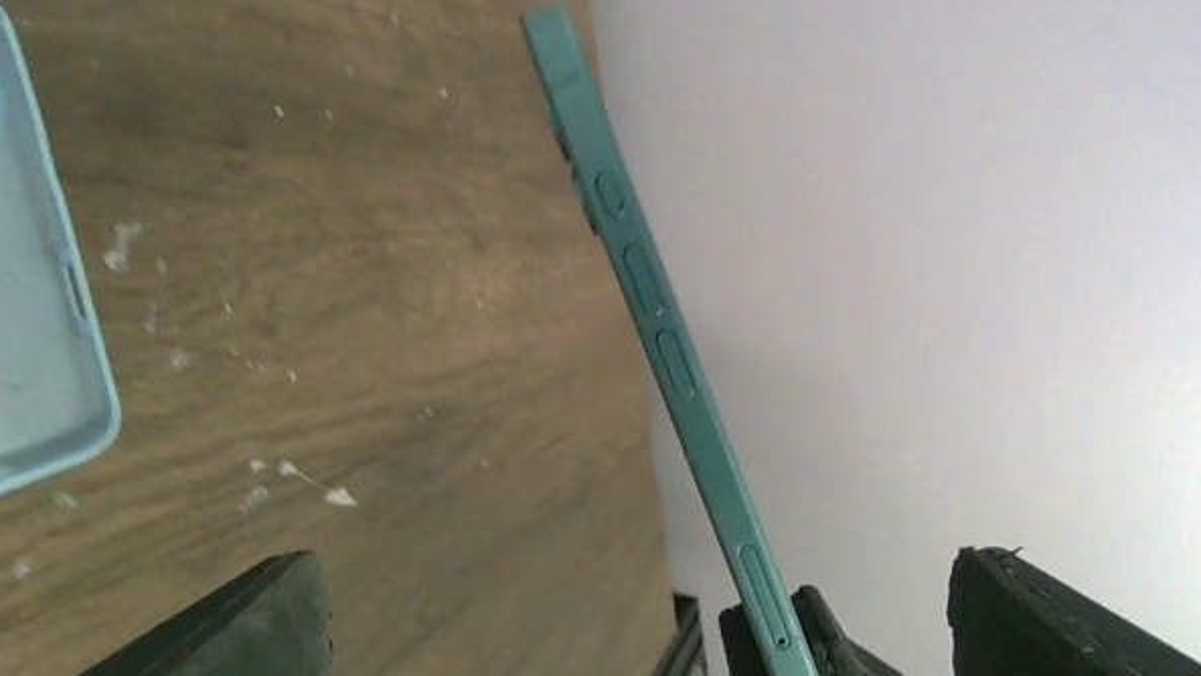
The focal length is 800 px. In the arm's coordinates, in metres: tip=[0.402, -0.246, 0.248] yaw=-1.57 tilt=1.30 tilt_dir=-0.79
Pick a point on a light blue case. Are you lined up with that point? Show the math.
Light blue case: pixel (45, 383)
Where the gripper would land, going straight down: left of the picture
Offset right in the picture ≈ 0.066 m
Offset up in the picture ≈ 0.061 m
Picture right, in the arm's axes = (cos(yaw), sin(yaw)) = (cos(-1.57), sin(-1.57)) = (0.001, -1.000)
Picture up, in the arm's axes = (-sin(yaw), cos(yaw)) = (1.000, 0.001)
Move = offset right * picture right + offset up * picture up = 0.066 * (0.001, -1.000) + 0.061 * (1.000, 0.001) = (0.061, -0.066) m
Goal = tip + move = (0.402, -0.246) + (0.061, -0.066) = (0.463, -0.312) m
Distance to move = sqrt(0.061^2 + (-0.066)^2) = 0.090 m
Lined up (within 0.02 m)? 0.090 >= 0.02, so no
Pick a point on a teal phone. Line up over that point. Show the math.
Teal phone: pixel (576, 110)
Where the gripper would land, going straight down: left of the picture
Offset right in the picture ≈ 0.002 m
Offset up in the picture ≈ 0.071 m
Picture right, in the arm's axes = (cos(yaw), sin(yaw)) = (cos(-1.57), sin(-1.57)) = (0.001, -1.000)
Picture up, in the arm's axes = (-sin(yaw), cos(yaw)) = (1.000, 0.001)
Move = offset right * picture right + offset up * picture up = 0.002 * (0.001, -1.000) + 0.071 * (1.000, 0.001) = (0.071, -0.002) m
Goal = tip + move = (0.402, -0.246) + (0.071, -0.002) = (0.473, -0.248) m
Distance to move = sqrt(0.071^2 + (-0.002)^2) = 0.071 m
Lined up before moving (within 0.02 m)? 0.071 >= 0.02, so no
